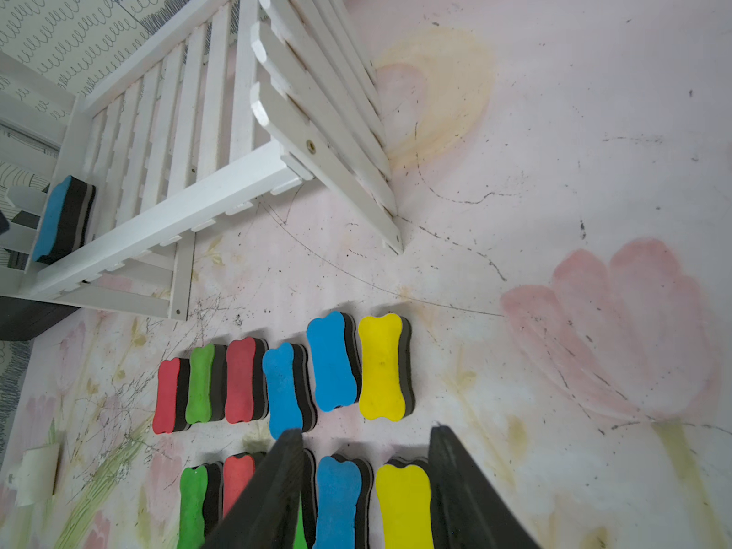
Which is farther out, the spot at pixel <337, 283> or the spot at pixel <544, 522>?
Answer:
spot at pixel <337, 283>
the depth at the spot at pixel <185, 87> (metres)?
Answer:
0.240
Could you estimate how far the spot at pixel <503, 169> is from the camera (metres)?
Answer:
0.246
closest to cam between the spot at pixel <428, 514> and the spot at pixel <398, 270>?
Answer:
spot at pixel <428, 514>
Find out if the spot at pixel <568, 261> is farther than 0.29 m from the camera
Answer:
nope
